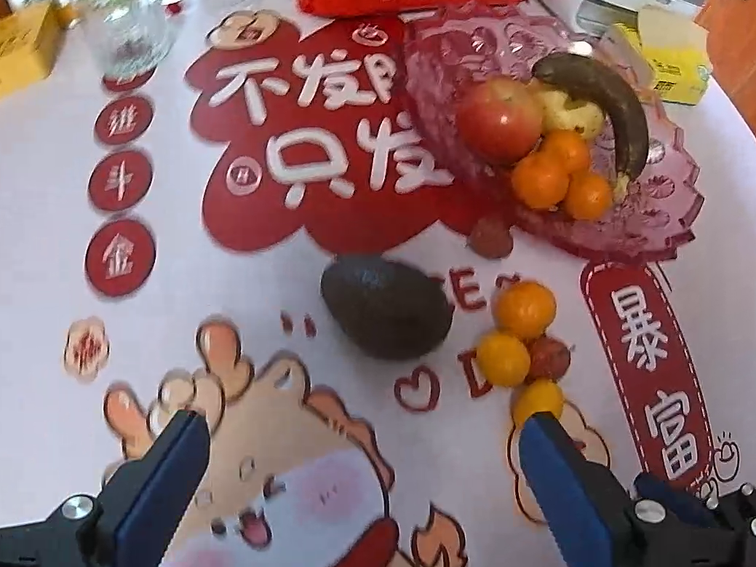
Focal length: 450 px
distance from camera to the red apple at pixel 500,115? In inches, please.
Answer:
11.6 inches
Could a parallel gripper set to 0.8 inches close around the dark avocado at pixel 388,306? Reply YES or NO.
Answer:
NO
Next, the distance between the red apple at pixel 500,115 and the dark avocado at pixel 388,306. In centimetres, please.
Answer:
17.4 centimetres
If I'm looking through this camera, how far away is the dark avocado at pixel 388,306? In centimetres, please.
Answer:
23.2 centimetres
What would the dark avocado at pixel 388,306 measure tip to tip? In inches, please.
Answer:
3.0 inches
